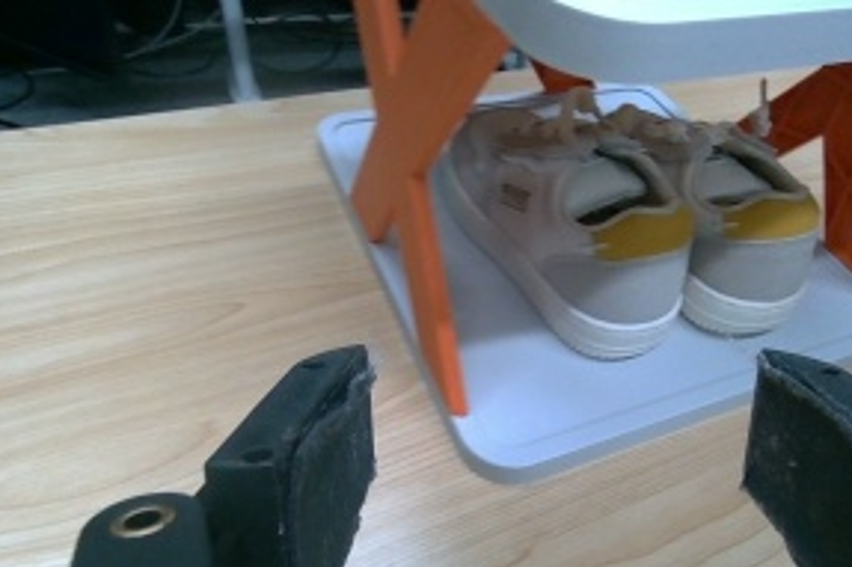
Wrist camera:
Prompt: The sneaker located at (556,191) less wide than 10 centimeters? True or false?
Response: True

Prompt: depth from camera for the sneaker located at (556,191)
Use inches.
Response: Approximately 10.6 inches

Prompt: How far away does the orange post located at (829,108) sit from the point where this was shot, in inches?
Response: Approximately 13.1 inches

